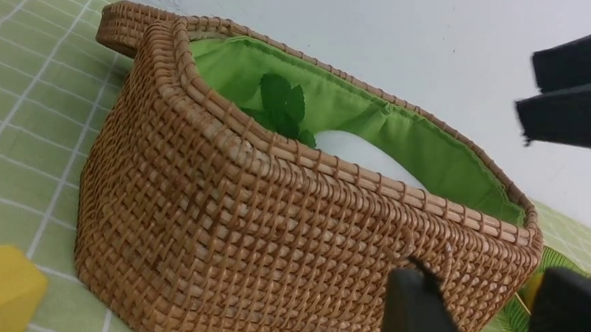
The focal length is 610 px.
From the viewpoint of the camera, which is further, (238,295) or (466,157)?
(466,157)

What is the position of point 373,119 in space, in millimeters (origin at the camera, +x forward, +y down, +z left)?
(444, -34, -55)

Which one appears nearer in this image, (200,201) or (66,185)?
(200,201)

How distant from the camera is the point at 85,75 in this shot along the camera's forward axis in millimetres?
491

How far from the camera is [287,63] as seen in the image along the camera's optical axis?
1.343 feet

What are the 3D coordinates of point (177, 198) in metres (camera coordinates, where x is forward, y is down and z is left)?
(0.283, 0.015, 0.055)

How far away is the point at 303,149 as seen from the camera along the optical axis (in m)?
0.283

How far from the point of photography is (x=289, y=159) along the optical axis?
27.7 centimetres

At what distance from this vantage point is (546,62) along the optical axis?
0.374m

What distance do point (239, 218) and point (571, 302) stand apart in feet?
0.602

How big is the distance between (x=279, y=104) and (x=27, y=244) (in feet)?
0.586

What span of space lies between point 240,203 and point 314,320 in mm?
95

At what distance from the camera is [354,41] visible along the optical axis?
29.27 inches

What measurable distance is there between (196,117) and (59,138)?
0.569 feet

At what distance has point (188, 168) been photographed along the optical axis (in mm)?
277

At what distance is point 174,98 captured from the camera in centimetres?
27.8

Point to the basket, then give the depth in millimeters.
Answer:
(247,231), 282 millimeters

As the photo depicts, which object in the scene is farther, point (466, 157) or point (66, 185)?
point (466, 157)
